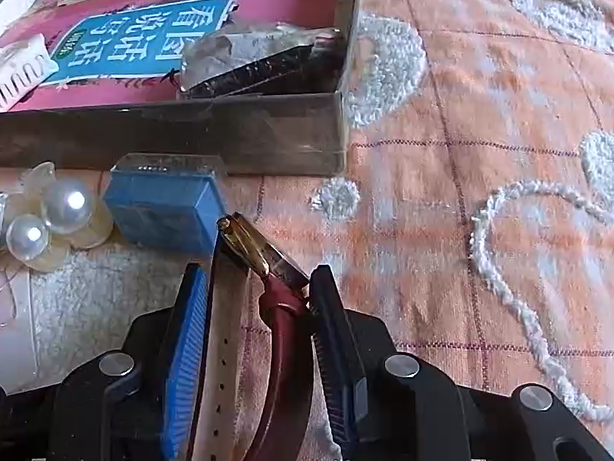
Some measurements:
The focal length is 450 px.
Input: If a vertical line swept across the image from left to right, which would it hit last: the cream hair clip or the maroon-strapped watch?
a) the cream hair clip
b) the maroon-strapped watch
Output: b)
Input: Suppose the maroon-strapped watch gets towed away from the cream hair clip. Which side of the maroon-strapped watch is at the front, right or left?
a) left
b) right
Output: b)
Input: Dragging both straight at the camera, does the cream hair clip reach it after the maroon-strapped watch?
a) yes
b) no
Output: a)
